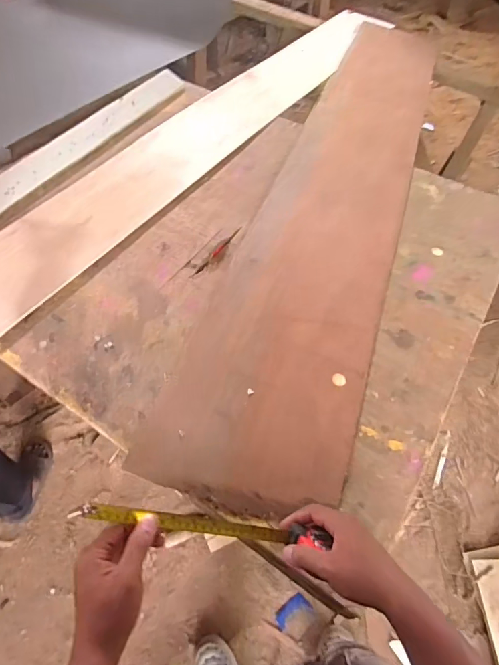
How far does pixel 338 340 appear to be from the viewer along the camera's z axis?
0.944m

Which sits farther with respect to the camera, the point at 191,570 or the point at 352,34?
the point at 352,34

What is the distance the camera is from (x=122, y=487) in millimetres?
1577

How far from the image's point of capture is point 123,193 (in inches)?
48.58

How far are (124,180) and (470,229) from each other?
1.018 metres

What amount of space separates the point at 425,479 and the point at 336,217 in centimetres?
102.0

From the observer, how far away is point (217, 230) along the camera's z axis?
3.825 ft

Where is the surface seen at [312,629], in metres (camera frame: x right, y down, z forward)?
(0.196, 0.920, 1.289)

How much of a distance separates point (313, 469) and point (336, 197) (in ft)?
2.692

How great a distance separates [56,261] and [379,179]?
0.961m

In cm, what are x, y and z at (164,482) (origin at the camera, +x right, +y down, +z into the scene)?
(-15.7, 27.5, 76.5)

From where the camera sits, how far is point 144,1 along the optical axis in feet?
6.962

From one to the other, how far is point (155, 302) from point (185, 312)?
8.1cm

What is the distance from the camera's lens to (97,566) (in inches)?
16.91

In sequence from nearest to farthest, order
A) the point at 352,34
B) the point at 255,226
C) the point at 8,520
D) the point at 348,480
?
the point at 348,480
the point at 255,226
the point at 8,520
the point at 352,34

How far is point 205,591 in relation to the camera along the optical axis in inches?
54.91

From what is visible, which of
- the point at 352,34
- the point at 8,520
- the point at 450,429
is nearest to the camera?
the point at 8,520

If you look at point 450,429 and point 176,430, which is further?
point 450,429

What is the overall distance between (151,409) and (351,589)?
51.8 cm

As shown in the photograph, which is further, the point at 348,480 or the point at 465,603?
the point at 465,603

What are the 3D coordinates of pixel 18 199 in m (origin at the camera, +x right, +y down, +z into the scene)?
(-0.656, -0.379, 1.181)

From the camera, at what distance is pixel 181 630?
53.26 inches

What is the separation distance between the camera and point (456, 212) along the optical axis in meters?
1.221
